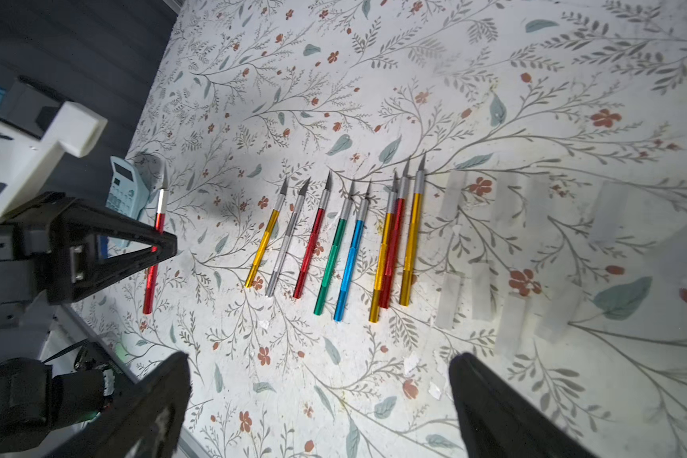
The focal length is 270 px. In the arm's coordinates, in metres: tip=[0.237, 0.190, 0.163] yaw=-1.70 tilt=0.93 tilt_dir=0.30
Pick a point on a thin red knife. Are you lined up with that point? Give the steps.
Thin red knife: at (327, 188)
Where the gripper would land, going straight down: (416, 342)
Error right in the picture ≈ -0.079 m
Error up in the picture ≈ 0.146 m
Picture right, in the arm's axes = (cos(yaw), sin(yaw)) = (cos(-1.70), sin(-1.70)) = (-0.129, -0.992)
Picture up, in the arm's axes = (-sin(yaw), cos(yaw)) = (0.992, -0.129)
Move = error right × picture right + error up × picture up = -0.079 × (-0.129, -0.992) + 0.146 × (0.992, -0.129) = (0.155, 0.060) m
New position = tip + move = (0.237, 0.190) + (0.155, 0.060) = (0.392, 0.250) m
Distance to move = √(0.155² + 0.060²) = 0.166 m
Lined up (within 0.02 m)? 0.166 ≥ 0.02, so no
